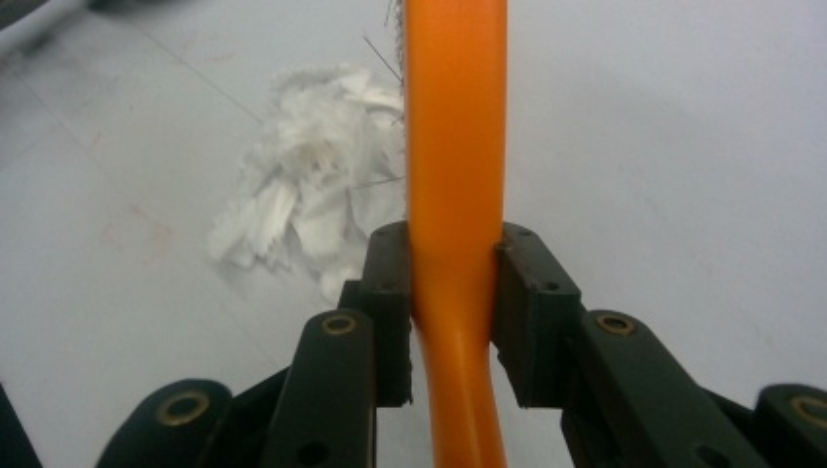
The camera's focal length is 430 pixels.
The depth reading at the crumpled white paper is twenty-four centimetres.
